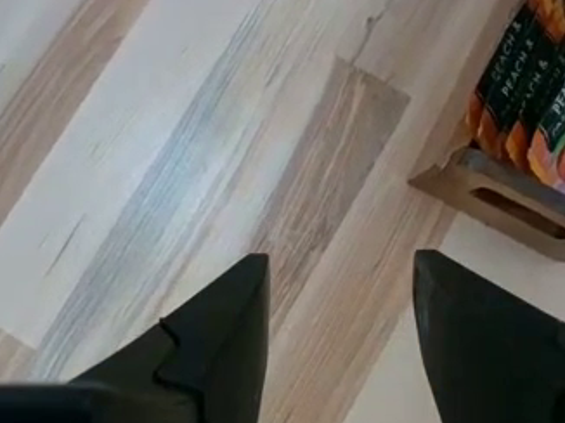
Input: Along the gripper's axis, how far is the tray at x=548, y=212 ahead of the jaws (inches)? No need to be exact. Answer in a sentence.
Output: Only counting the approach direction, the tray at x=548, y=212 is forward of the fingertip plane by 3 inches.
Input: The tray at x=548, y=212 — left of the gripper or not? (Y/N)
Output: N
